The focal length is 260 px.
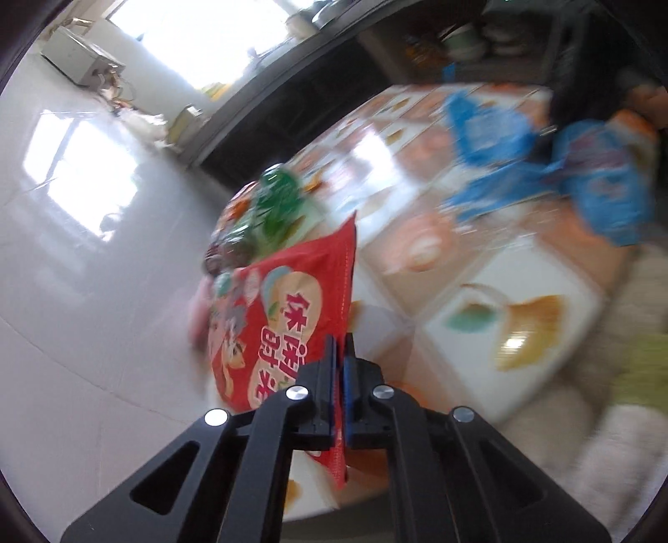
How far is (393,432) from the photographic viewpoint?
6.0 centimetres

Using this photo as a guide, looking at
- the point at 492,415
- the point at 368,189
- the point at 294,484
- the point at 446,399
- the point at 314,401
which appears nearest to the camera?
the point at 314,401

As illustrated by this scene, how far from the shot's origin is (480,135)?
180 mm

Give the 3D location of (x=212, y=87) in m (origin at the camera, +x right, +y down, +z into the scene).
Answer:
(-0.798, -1.268, 1.185)

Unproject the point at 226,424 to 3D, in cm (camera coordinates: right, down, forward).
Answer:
(-3.1, 4.1, 6.0)

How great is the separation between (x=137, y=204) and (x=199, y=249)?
0.206 m

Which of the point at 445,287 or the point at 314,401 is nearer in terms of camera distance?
the point at 314,401

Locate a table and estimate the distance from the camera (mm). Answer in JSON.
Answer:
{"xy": [522, 334], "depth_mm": 111}

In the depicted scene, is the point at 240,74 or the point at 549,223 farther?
the point at 240,74

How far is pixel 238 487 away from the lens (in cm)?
3.9

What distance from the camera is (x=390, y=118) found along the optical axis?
379 millimetres

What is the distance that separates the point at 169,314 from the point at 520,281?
42.9 centimetres

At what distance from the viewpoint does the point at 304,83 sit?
3.692ft

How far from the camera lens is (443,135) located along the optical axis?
25.6 centimetres

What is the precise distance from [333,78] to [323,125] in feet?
1.020

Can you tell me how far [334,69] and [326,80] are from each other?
0.282 feet

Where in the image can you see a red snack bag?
(288, 309)

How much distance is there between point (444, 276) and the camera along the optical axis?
16.6 cm

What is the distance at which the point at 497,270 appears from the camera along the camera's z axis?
5.52 inches

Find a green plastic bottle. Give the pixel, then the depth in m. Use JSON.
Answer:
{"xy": [276, 205], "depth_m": 0.343}

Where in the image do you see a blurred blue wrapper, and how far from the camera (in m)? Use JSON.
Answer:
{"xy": [507, 185], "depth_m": 0.163}
